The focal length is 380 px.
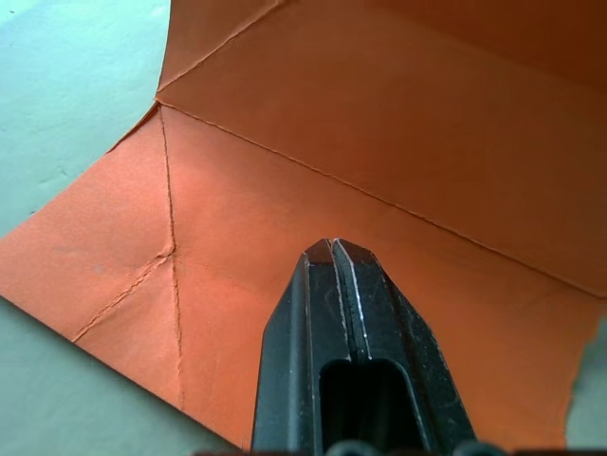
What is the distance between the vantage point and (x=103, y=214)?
0.365 ft

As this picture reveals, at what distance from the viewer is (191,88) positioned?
5.25 inches

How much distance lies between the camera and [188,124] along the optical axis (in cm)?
13.1

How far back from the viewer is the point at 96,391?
0.087 meters

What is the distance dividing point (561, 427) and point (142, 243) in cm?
11.8

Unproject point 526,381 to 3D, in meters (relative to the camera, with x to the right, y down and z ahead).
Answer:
(0.056, 0.039, 0.093)

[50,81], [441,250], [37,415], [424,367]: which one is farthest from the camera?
[50,81]

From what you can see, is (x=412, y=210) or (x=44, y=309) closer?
(x=44, y=309)

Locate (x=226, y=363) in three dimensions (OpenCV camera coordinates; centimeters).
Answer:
(-1.8, 3.3, 8.9)

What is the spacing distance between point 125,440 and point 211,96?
106 mm

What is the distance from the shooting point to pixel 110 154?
0.412 ft

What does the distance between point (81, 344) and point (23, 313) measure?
0.74 inches

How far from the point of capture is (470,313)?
102 mm

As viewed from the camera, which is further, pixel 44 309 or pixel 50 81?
pixel 50 81

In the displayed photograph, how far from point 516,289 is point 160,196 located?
11.0 cm

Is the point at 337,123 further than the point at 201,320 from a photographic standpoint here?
Yes

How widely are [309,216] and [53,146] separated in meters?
0.090

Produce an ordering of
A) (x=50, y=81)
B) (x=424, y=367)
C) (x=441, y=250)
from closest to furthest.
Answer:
(x=424, y=367), (x=441, y=250), (x=50, y=81)

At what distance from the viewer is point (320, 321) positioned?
6.2 cm

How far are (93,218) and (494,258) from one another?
120mm

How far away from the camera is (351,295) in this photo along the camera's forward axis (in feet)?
0.220

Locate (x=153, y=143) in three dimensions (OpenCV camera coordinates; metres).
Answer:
(-0.051, -0.028, 0.126)

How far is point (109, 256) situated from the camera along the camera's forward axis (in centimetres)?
10.5
